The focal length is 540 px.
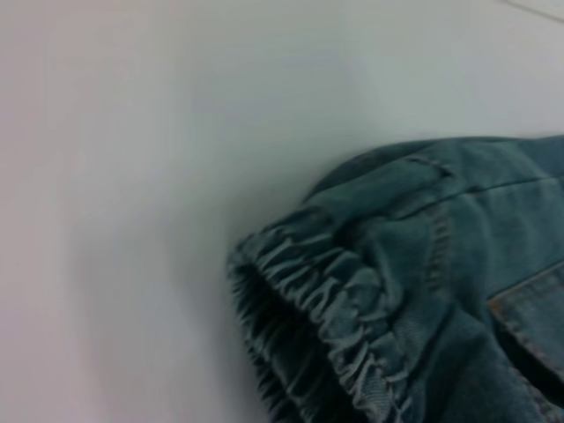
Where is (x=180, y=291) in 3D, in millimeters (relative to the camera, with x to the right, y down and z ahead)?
(-38, 30, 211)

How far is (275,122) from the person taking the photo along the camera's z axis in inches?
10.35

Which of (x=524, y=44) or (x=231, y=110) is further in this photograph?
(x=524, y=44)

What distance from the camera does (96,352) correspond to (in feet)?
0.620

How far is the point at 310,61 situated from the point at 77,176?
0.469ft

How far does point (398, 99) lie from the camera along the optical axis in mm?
315

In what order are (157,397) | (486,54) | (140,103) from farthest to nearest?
(486,54), (140,103), (157,397)

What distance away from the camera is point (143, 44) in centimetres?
24.3

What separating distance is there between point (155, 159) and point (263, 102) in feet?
0.218

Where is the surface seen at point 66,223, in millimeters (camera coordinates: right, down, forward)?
(-78, 3, 201)

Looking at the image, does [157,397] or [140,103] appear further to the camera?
[140,103]

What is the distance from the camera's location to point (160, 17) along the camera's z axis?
25.3cm

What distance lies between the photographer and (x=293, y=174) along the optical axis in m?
0.257

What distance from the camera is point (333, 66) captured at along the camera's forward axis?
0.298 meters

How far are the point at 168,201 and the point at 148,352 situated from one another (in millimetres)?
62

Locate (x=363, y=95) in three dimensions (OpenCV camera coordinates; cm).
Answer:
(4.9, -6.6, 30.1)

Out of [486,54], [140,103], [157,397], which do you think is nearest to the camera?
[157,397]

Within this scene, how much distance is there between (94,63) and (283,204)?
102 mm

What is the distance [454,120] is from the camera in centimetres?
33.3

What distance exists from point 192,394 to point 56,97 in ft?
0.420

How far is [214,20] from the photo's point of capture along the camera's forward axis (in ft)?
0.880

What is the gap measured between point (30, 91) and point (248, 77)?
9.9cm

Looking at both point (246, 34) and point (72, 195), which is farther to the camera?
point (246, 34)
